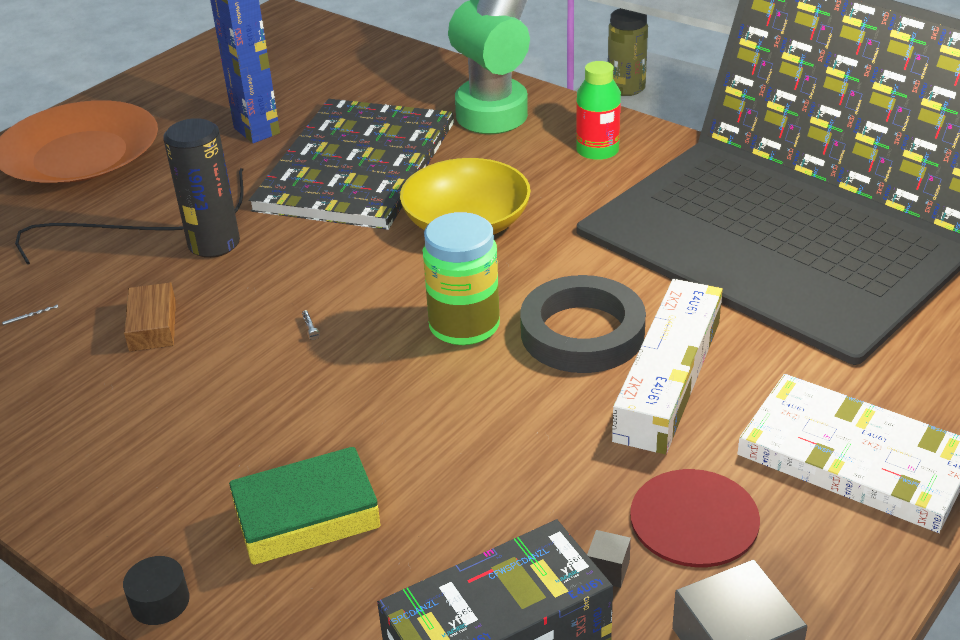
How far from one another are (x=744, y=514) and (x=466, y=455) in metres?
0.227

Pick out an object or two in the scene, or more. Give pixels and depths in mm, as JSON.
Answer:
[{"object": "bolt", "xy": [311, 329], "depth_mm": 1154}, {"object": "bowl", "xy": [466, 192], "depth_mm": 1332}]

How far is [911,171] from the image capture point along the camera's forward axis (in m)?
1.236

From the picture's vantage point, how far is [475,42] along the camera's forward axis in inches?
54.24

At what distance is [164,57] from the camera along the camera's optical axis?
5.356 ft

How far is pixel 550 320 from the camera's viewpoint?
116.8 centimetres

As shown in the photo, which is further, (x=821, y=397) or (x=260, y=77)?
(x=260, y=77)

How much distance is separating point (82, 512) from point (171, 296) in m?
0.259

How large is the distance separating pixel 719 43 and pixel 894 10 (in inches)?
73.26

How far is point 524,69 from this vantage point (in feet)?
9.761

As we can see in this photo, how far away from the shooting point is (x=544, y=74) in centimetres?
295.1

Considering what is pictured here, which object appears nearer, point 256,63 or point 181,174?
point 181,174

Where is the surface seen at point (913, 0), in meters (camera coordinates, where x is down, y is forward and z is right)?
(-0.807, 3.182, 1.095)

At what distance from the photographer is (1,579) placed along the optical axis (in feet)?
5.921

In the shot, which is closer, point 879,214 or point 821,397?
point 821,397

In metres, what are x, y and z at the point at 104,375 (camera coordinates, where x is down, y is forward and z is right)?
(0.050, 1.132, -0.338)

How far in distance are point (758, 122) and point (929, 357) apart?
34.9cm

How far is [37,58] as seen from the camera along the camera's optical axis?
3130 mm
